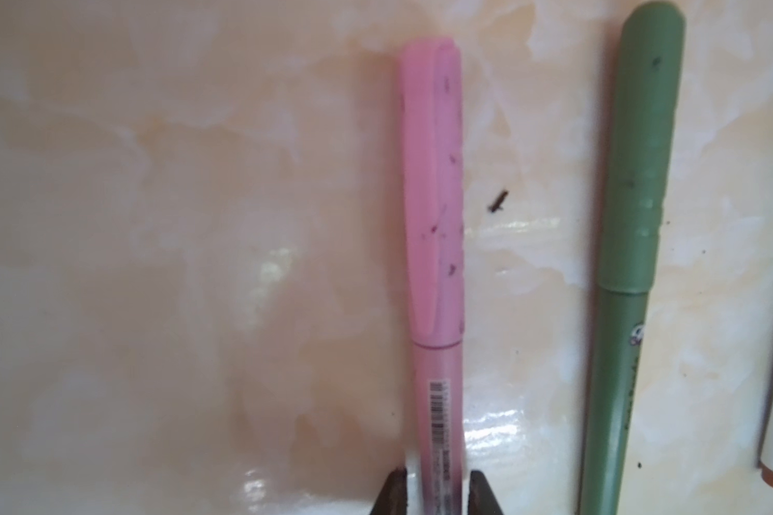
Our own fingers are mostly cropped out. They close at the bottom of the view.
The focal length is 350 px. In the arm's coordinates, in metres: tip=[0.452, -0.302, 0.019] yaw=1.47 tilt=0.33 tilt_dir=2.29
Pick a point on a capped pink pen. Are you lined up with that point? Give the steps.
Capped pink pen: pixel (434, 200)
Going straight down, the gripper lands at: (433, 488)
Gap right in the picture ~ -0.001 m
Gap up in the picture ~ 0.071 m
Picture right, in the arm's axes = (cos(yaw), sin(yaw)) = (cos(1.47), sin(1.47)) = (0.101, 0.995)
Picture up, in the arm's axes = (-sin(yaw), cos(yaw)) = (-0.995, 0.101)
Move = gap right * picture right + gap up * picture up = -0.001 * (0.101, 0.995) + 0.071 * (-0.995, 0.101) = (-0.071, 0.006) m
New position = tip + move = (0.452, -0.302) + (-0.071, 0.006) = (0.381, -0.296) m
Distance to move = sqrt((-0.071)**2 + 0.006**2) = 0.071 m
Lined up (within 0.02 m)? 0.071 >= 0.02, so no
